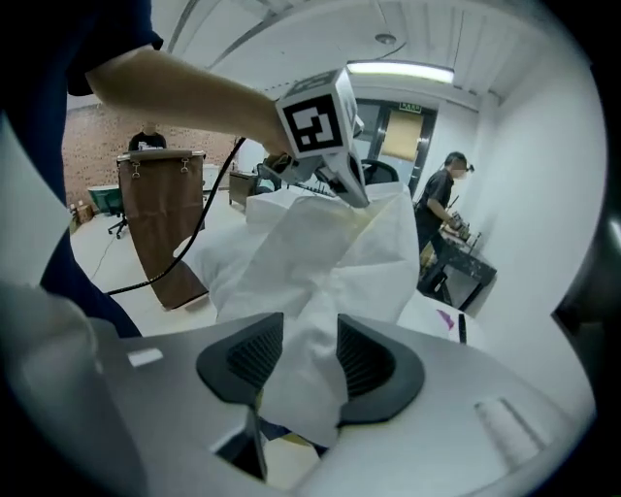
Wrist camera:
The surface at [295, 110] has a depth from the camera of 0.11 m.
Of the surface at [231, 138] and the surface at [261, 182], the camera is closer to the surface at [261, 182].
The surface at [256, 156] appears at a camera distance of 3.45 m.
